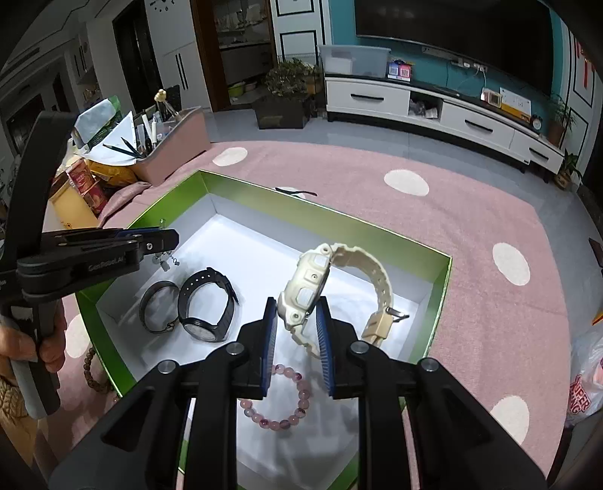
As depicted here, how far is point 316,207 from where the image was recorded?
0.18 meters

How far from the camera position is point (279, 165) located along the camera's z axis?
373mm

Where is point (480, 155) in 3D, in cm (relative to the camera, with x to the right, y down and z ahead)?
(136.2, -67.1, 123.7)

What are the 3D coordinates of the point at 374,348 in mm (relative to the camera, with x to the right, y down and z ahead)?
(28, 38, 76)

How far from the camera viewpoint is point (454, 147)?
4.259 ft

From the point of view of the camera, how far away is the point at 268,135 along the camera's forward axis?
1.54 metres

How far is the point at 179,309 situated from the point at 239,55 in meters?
3.41

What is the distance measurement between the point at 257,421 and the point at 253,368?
4.60 inches

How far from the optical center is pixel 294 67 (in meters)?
1.40

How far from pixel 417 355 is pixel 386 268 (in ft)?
0.28

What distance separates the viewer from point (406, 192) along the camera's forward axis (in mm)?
302

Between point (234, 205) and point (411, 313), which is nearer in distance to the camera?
point (411, 313)

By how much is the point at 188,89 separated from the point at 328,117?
182.6cm

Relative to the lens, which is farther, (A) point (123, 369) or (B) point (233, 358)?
(A) point (123, 369)

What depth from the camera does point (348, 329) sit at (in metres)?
0.09

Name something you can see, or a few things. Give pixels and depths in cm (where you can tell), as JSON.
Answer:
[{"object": "brown bead string", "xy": [92, 371]}, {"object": "pink bead bracelet", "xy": [280, 399]}, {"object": "black watch", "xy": [205, 305], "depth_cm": 21.2}, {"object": "cream watch", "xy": [305, 290], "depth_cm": 10.5}]

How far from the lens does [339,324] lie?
3.80 inches

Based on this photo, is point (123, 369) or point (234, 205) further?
point (234, 205)
